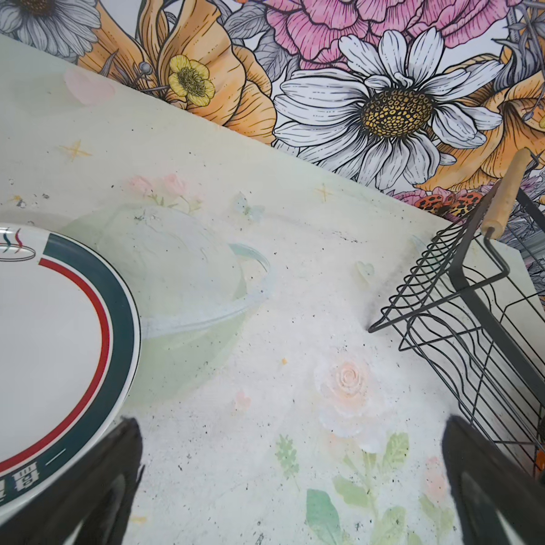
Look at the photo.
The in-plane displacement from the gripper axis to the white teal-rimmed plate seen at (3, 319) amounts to 205 mm left and 44 mm down.
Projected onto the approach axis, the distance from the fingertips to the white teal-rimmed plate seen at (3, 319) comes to 120 mm.
